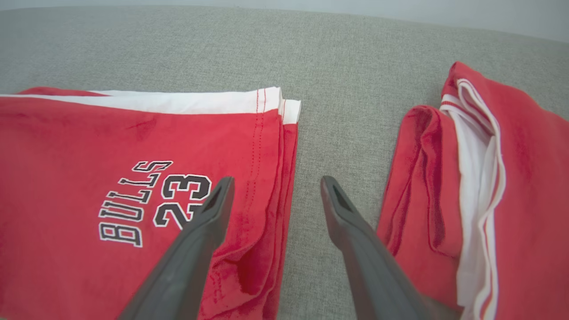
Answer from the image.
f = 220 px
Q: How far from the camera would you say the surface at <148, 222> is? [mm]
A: 128
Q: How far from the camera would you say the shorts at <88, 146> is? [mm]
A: 152
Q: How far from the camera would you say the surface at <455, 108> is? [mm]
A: 136
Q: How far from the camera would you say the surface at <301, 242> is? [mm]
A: 130
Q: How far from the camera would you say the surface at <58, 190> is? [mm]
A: 136
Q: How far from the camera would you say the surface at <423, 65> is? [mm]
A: 186
